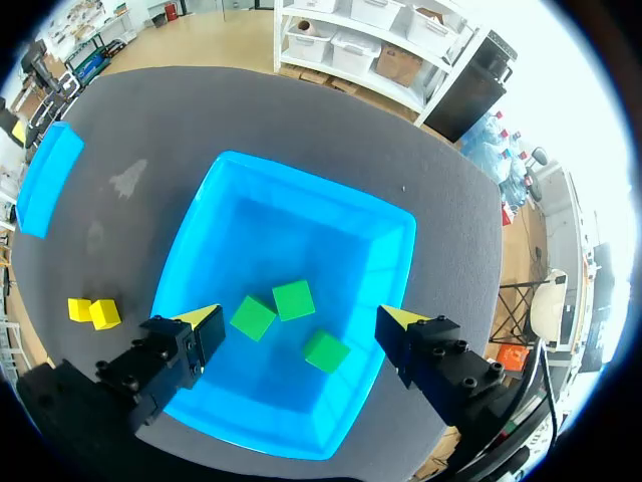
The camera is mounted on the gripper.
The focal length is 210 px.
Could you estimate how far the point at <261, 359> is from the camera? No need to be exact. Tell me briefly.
The camera depth at the point at <261, 359> is 18 centimetres.
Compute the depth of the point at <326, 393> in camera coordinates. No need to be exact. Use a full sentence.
The z-distance from the camera to the point at <326, 393> is 17 centimetres.
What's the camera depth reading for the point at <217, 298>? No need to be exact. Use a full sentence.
Seen from the camera, the point at <217, 298> lies at a depth of 19 centimetres.
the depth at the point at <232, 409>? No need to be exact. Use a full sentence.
In this image, the depth of the point at <232, 409> is roughly 16 centimetres.
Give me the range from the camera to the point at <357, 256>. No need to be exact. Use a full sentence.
The estimated depth of the point at <357, 256> from the camera is 21 centimetres.
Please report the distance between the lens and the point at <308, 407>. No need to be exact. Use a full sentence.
Measured from the camera, the point at <308, 407> is 17 centimetres away.
